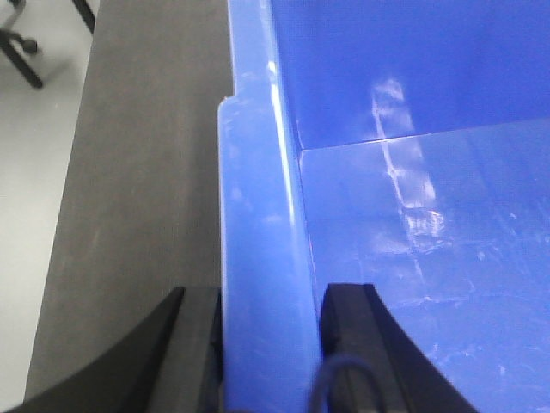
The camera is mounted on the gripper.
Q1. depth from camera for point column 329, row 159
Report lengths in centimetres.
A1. It's about 32.4 centimetres away.

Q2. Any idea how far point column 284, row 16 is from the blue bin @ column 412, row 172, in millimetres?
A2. Just about 151 millimetres.

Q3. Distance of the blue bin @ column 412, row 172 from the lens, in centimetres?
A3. 30.8 centimetres from the camera.

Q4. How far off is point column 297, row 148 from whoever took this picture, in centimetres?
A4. About 33.6 centimetres.

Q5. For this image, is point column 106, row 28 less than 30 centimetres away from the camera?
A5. No.

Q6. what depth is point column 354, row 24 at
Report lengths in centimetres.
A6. Point column 354, row 24 sits about 23.5 centimetres away.

